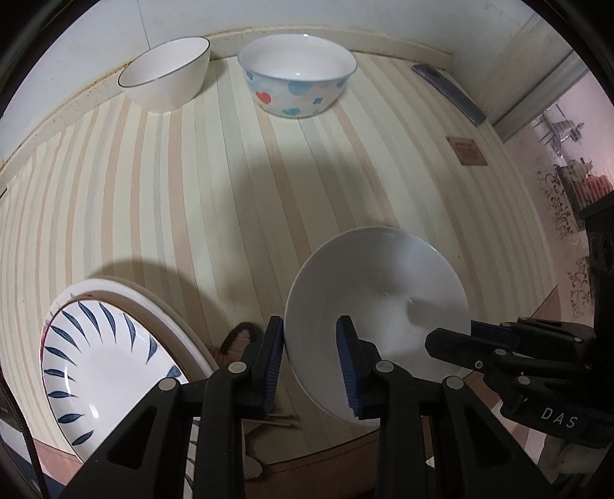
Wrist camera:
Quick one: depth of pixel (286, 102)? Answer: approximately 0.18 meters
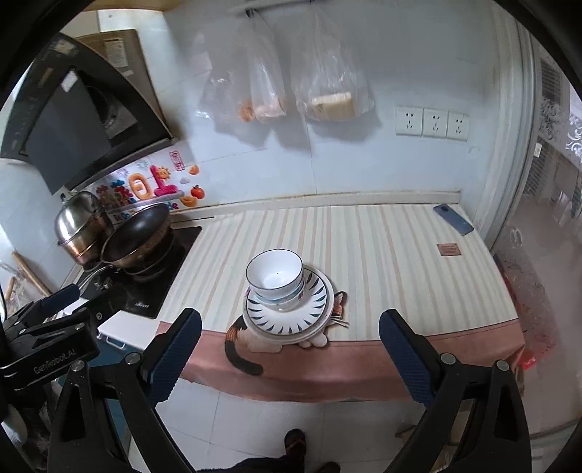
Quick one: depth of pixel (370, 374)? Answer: approximately 0.36 meters
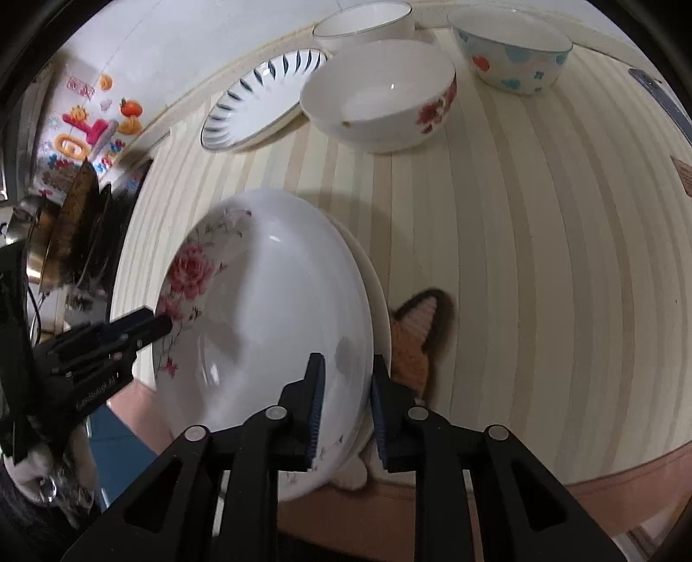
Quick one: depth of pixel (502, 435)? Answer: approximately 0.06 meters
